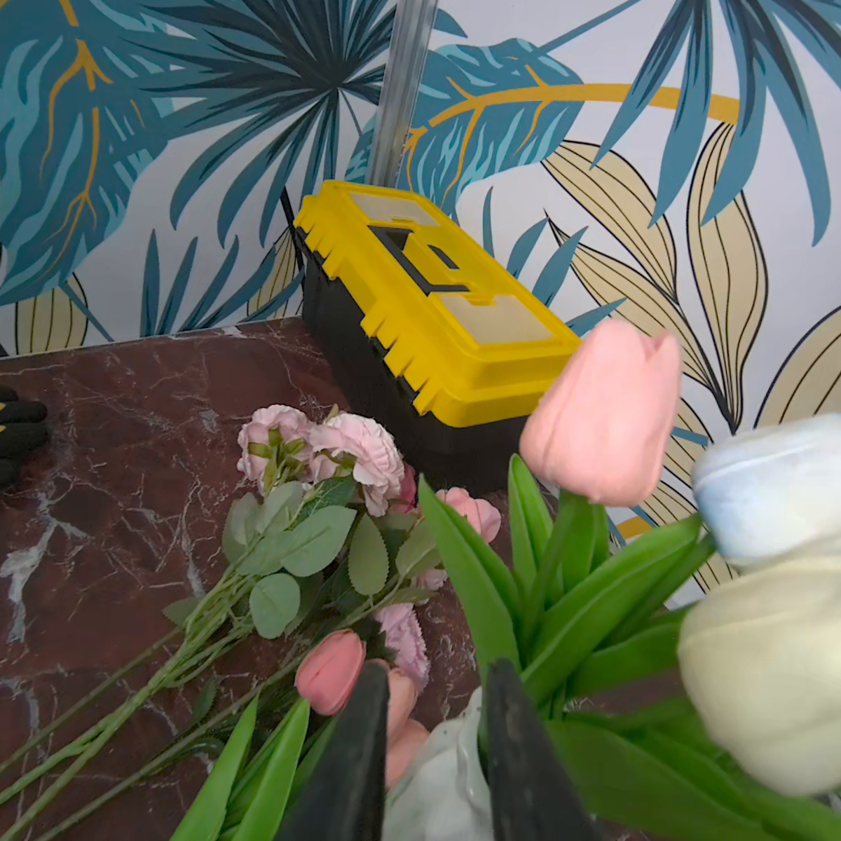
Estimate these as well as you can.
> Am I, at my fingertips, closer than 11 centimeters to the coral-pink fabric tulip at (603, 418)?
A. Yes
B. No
A.
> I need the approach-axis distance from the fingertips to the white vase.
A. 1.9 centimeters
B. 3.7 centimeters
B.
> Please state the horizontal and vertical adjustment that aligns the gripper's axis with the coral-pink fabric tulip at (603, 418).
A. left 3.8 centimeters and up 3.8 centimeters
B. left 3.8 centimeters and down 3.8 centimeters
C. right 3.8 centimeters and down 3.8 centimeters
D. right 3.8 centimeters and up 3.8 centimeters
D.
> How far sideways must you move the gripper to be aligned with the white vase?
right 0.1 centimeters
